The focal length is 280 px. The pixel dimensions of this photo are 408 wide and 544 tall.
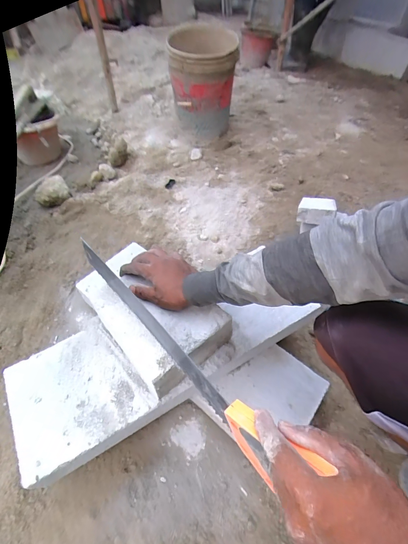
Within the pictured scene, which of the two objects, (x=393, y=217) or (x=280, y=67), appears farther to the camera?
(x=280, y=67)

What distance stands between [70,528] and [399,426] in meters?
0.56

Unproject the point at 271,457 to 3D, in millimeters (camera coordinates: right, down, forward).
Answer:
(57, 156, 231)

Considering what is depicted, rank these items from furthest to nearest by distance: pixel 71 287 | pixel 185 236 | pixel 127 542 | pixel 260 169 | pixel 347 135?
pixel 347 135, pixel 260 169, pixel 185 236, pixel 71 287, pixel 127 542

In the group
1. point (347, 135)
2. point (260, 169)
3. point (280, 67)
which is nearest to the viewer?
point (260, 169)

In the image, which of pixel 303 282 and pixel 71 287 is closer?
pixel 303 282

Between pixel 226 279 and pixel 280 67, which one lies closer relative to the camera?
pixel 226 279

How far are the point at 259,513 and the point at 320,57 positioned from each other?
2777 millimetres

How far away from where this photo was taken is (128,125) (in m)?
1.64

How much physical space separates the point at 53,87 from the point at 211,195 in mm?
1501

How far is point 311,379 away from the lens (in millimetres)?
567

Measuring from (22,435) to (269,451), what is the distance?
41.3 centimetres

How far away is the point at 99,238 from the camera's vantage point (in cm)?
97.3

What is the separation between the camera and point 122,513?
50.1 centimetres

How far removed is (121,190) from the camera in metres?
1.11

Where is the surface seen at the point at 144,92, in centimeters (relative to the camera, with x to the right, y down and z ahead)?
(-39.2, -117.5, 180.9)

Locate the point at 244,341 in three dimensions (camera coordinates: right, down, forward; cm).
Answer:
(7.8, 13.5, 53.8)

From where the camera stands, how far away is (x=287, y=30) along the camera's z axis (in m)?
2.02

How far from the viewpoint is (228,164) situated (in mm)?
1252

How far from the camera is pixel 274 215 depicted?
996 millimetres

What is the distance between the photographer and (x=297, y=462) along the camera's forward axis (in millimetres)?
219

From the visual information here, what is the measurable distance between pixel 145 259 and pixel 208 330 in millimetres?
168

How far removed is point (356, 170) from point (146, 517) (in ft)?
4.42
